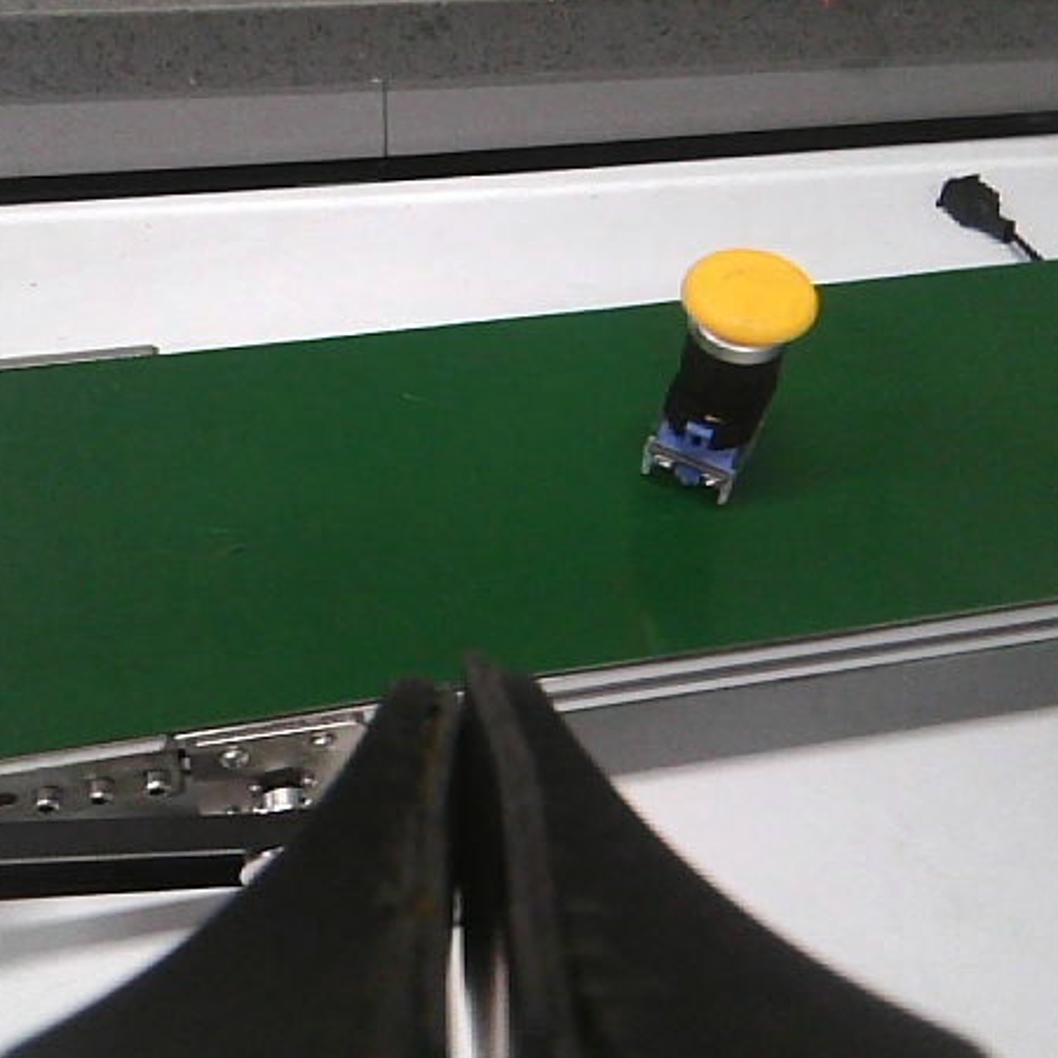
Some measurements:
In reality, the yellow button at pixel [747, 296] is 36 millimeters wide.
The camera sees the yellow button at pixel [747, 296] at a depth of 314 millimeters.
